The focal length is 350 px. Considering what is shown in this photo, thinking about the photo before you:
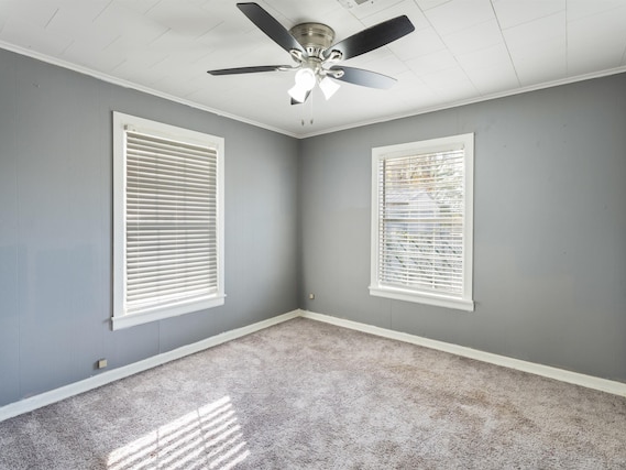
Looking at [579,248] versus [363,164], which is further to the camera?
[363,164]

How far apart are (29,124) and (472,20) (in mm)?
3030

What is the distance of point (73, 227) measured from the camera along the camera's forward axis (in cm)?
274

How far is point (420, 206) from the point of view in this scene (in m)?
3.84

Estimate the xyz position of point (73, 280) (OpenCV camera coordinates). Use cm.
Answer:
(-187, 35, 274)

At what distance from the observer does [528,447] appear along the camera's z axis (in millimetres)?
2108

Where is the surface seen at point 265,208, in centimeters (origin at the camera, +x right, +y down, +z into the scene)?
(-59, -33, 440)

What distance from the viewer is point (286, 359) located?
3.43 m

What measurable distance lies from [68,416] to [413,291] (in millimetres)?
3214

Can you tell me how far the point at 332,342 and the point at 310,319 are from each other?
88 cm

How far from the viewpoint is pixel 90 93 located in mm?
2825

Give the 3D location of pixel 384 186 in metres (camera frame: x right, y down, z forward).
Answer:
(0.84, -0.57, 4.12)

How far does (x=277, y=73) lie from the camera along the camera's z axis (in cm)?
275

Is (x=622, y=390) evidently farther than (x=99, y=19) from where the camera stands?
Yes

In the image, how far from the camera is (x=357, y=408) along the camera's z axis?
254 centimetres

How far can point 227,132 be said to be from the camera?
3.91 m

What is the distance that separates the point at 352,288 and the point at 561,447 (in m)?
2.56

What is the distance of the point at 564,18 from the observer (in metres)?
2.05

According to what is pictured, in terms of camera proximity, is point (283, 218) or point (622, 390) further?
point (283, 218)

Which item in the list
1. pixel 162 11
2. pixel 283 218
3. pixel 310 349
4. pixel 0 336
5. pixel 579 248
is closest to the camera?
pixel 162 11

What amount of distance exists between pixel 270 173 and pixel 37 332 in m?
2.81

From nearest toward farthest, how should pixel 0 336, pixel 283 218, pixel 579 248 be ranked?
pixel 0 336 < pixel 579 248 < pixel 283 218

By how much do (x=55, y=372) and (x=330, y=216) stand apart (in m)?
3.16
